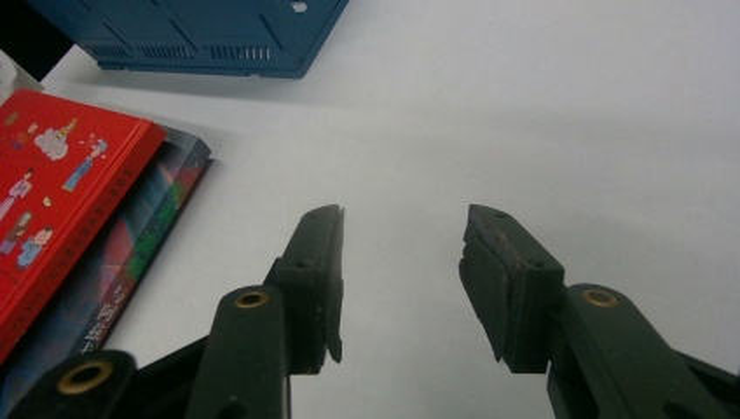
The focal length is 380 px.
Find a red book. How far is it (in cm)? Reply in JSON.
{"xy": [60, 191], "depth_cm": 20.0}
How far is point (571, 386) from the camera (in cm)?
6.7
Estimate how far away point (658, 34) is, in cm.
17.3
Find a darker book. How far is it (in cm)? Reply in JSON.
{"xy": [131, 262], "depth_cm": 19.9}
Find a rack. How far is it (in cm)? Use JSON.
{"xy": [201, 34], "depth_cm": 24.8}
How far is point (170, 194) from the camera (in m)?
0.21
